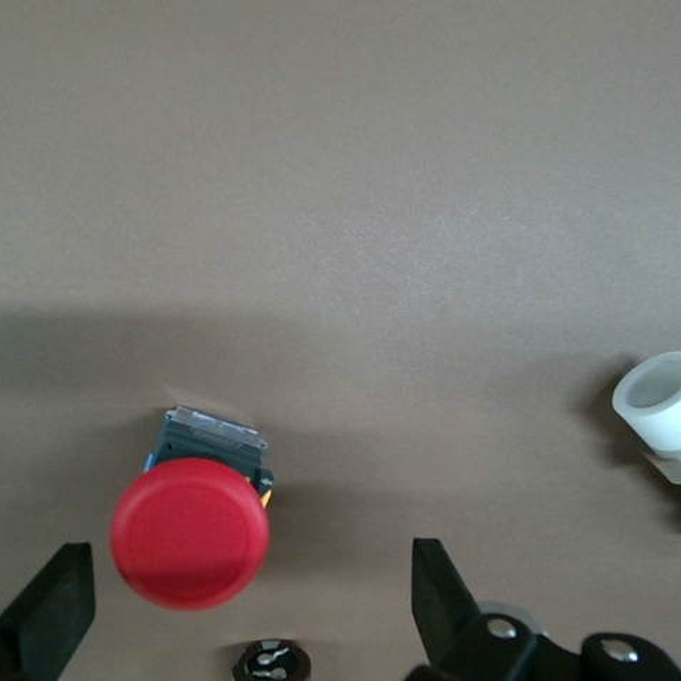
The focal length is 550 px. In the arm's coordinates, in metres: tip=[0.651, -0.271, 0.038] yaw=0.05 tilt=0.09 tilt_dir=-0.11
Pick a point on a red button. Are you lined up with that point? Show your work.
Red button: pixel (189, 532)
Going straight down, the gripper lands at: (252, 497)
Gap right in the image ≈ -0.016 m
Gap up in the image ≈ 0.022 m, after correcting for the viewing angle (in raw pixels, the point is below the landing spot)
Image right, in the arm's axes = (cos(yaw), sin(yaw)) = (cos(0.05), sin(0.05)) = (0.999, 0.050)
Image up, in the arm's axes = (-sin(yaw), cos(yaw)) = (-0.050, 0.999)
Move = gap right × image right + gap up × image up = -0.016 × (0.999, 0.050) + 0.022 × (-0.050, 0.999) = (-0.017, 0.021) m
Goal = tip + move = (0.651, -0.271) + (-0.017, 0.021) = (0.634, -0.250) m
Length of the move = √((-0.017)² + 0.021²) = 0.027 m
Lined up (within 0.02 m)? 0.027 ≥ 0.02, so no
